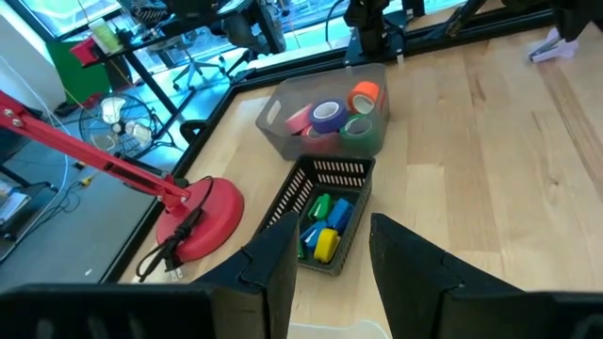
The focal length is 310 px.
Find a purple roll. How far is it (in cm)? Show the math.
Pixel: (330, 114)
Edges: (310, 120), (347, 112)
Span in the image = √((347 - 310)² + (120 - 112)²) = 38 px
Actual span ≈ 6.0 cm
Distance from the camera = focal length · actual span / span in the image = 310 · 6.0 / 38 = 48.9 cm
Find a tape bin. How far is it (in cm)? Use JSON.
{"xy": [300, 90], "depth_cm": 57.2}
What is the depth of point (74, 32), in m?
4.046
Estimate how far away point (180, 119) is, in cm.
305.4
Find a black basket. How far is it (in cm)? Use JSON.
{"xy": [335, 175], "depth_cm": 42.8}
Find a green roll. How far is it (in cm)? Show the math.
Pixel: (361, 133)
Edges: (340, 134), (382, 134)
Span in the image = 382 - 340 = 42 px
Actual span ≈ 6.2 cm
Distance from the camera = focal length · actual span / span in the image = 310 · 6.2 / 42 = 45.8 cm
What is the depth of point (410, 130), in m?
0.470
